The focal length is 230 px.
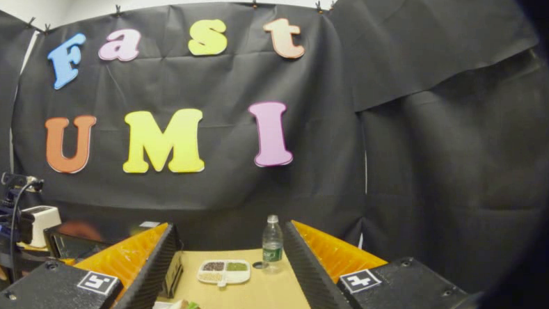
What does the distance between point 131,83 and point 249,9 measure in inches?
28.69

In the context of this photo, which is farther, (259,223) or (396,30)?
(259,223)

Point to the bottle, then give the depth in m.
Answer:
(272,241), 0.595 m

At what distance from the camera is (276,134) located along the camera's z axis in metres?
0.90

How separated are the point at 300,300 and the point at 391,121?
0.73 m

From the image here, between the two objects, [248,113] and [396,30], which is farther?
[248,113]

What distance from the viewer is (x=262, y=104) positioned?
89.6cm

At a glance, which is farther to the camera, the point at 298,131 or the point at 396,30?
the point at 298,131

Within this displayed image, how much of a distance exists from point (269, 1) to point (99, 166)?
1325 mm

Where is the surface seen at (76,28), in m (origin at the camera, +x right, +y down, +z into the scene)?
(-0.942, -0.717, 0.584)

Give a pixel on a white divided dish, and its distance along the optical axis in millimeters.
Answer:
(224, 271), 575 millimeters

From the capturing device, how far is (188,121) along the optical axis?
831 mm

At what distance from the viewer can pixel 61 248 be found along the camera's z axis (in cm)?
33.4

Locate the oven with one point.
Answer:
(76,245)

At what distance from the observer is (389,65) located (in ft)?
2.29

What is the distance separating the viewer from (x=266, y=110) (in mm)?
899

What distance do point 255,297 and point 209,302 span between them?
115mm

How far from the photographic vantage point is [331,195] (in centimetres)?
95.1

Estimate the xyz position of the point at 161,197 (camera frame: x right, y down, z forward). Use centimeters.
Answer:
(-43.5, 20.4, 78.0)

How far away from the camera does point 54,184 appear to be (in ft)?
2.02
